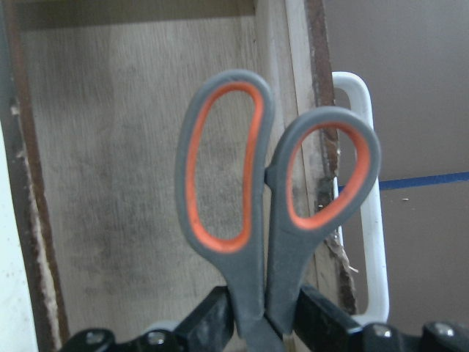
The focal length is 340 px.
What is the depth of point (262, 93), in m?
0.13
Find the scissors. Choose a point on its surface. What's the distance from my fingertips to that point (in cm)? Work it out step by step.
Where the fingertips would meet: at (261, 299), depth: about 16.0 cm
Scissors: at (264, 311), depth: about 13.8 cm
Ahead = object depth - fingertip depth = 13.8 - 16.0 = -2.2 cm
Right of the fingertips: about 0.0 cm
Down from the fingertips: about -0.3 cm
Straight-line distance = sqrt(ahead^2 + right^2 + down^2) = sqrt((-2.2)^2 + 0.0^2 + (-0.3)^2) = 2.2 cm
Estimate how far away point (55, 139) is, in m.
0.22
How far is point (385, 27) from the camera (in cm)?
36.4
